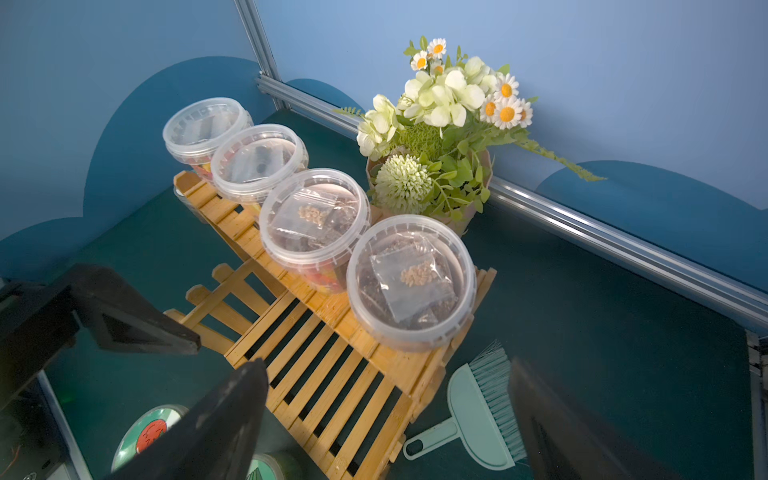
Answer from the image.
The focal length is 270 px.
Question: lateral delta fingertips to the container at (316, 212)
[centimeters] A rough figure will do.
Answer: left: 5 cm

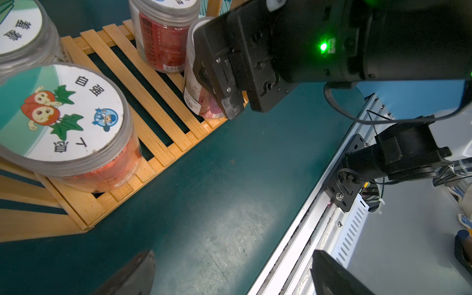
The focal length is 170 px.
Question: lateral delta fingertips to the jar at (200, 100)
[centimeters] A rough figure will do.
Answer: left: 4 cm

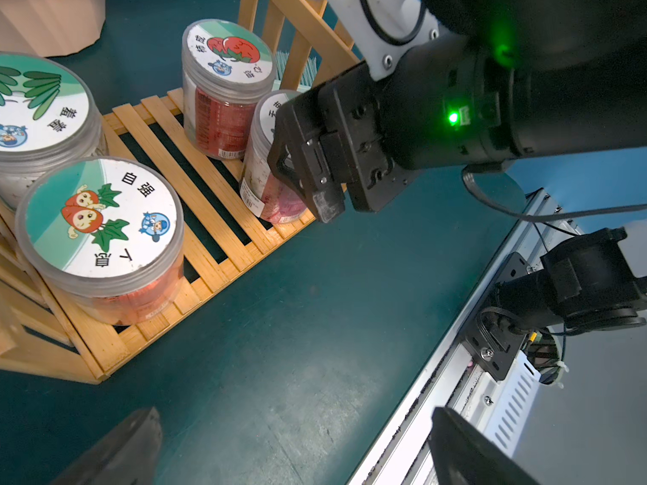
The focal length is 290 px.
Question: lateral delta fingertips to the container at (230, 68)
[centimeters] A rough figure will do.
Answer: left: 5 cm

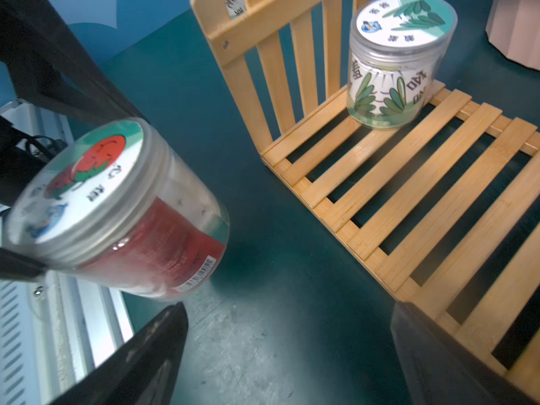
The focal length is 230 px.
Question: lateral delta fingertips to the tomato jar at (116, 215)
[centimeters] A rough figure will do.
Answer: left: 8 cm

